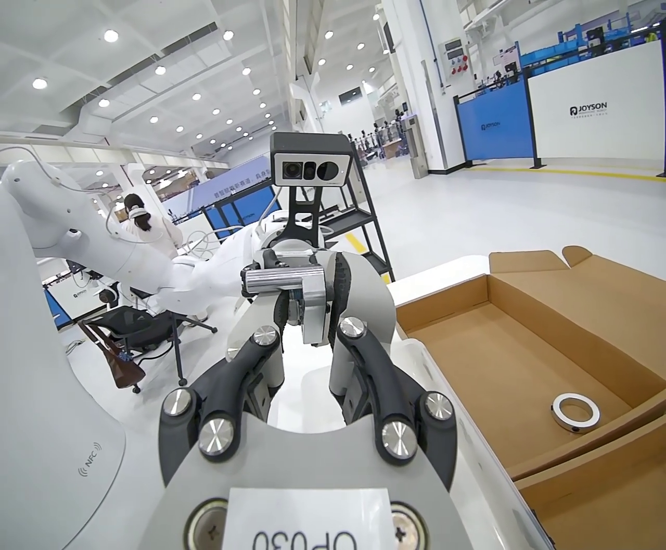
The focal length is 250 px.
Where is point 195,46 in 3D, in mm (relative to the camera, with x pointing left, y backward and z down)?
(1994, -3740, -3381)

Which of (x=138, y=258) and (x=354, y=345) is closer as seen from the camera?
(x=354, y=345)

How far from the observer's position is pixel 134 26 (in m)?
2.88

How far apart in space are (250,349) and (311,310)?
4.8 cm

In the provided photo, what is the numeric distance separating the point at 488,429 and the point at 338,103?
5829 millimetres

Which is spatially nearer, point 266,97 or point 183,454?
point 183,454

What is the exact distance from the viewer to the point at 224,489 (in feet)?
0.17

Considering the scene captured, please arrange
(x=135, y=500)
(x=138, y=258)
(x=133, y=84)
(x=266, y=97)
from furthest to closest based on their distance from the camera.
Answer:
1. (x=266, y=97)
2. (x=133, y=84)
3. (x=138, y=258)
4. (x=135, y=500)

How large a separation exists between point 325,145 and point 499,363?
42.8cm

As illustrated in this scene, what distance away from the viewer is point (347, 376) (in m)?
0.09

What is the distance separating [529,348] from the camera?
1.297ft

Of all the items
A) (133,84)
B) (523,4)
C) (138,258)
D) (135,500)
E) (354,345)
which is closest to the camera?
(354,345)

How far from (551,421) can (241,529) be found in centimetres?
42.8

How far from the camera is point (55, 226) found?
33.3 centimetres

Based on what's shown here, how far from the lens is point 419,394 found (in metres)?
0.07

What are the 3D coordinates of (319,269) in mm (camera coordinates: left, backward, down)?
(3, -130, 3)

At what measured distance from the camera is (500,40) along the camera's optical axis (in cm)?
349.1

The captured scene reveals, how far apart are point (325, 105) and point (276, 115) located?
1217 mm

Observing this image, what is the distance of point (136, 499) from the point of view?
27.4cm

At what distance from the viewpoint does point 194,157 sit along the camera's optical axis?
5.74 meters

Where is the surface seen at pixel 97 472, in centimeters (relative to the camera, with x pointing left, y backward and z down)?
(25.2, -25.5, 23.2)

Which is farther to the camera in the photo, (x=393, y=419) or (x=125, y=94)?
(x=125, y=94)

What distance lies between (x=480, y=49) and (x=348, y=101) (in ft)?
7.84
